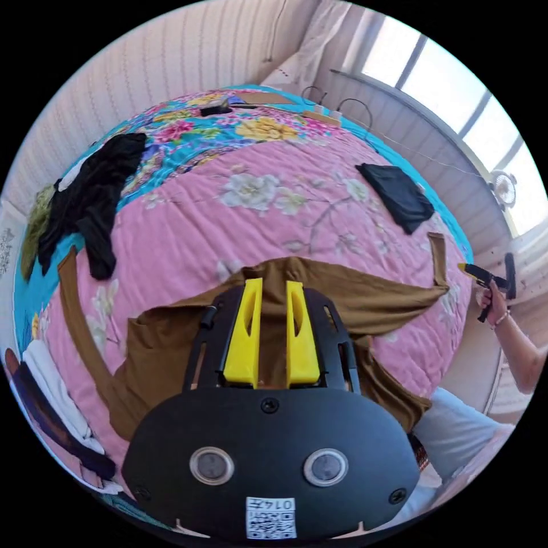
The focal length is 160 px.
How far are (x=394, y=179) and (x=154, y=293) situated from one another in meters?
0.70

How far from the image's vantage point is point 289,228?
0.27 metres

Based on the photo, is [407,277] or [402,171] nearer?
[407,277]

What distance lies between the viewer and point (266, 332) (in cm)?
21.5

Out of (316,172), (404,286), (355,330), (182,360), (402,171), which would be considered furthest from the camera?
(402,171)

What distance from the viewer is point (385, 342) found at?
22.9cm

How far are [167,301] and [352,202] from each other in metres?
0.41

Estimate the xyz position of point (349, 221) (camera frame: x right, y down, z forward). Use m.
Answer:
(0.151, -0.119, 0.300)

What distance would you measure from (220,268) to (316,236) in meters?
0.17

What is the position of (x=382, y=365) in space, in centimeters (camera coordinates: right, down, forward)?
(18.1, 14.7, 21.5)

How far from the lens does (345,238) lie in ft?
0.93

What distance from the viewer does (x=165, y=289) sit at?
212mm

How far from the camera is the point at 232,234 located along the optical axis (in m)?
0.25

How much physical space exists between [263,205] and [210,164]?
19.6 cm

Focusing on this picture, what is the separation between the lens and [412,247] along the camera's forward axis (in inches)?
12.53

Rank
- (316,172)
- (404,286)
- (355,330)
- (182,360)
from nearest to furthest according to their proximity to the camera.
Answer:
(182,360), (355,330), (404,286), (316,172)

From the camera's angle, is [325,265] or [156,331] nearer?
[156,331]

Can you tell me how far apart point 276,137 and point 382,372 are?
0.64 meters

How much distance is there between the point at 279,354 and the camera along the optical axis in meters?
0.21

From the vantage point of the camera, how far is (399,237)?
0.32 m

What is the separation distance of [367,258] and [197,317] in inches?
12.27

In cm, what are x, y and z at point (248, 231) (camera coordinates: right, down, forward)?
(-4.7, -8.0, 25.9)

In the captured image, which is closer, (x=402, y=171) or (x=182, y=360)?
(x=182, y=360)
